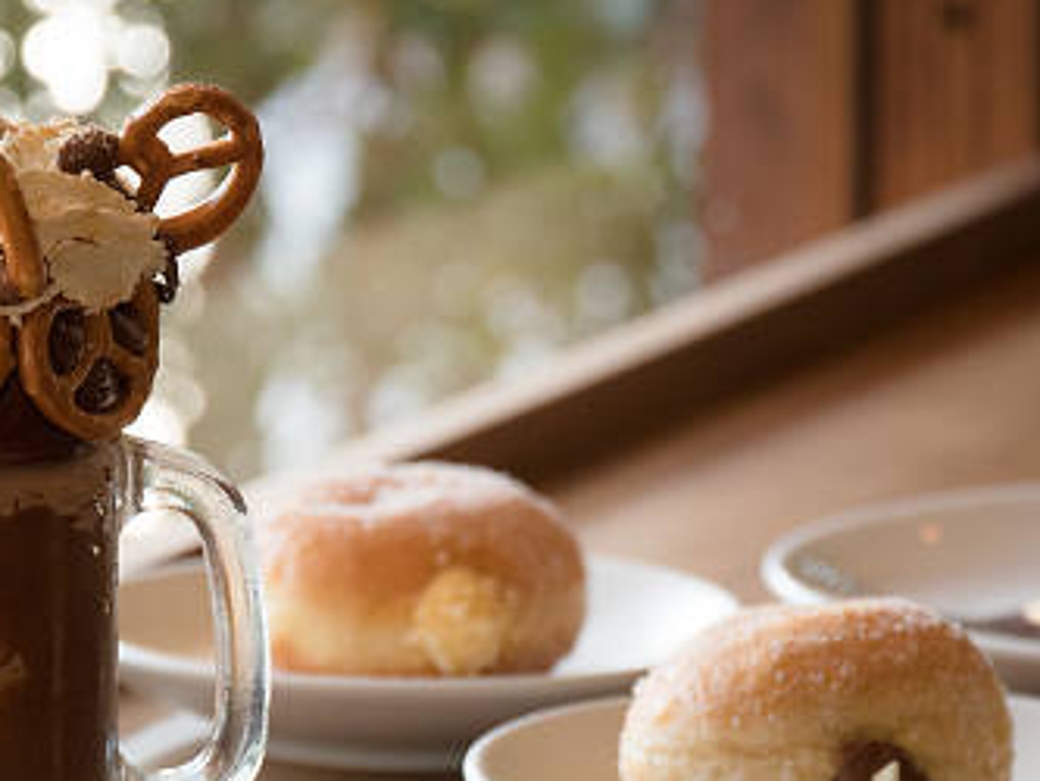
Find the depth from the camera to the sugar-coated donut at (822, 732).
976 mm
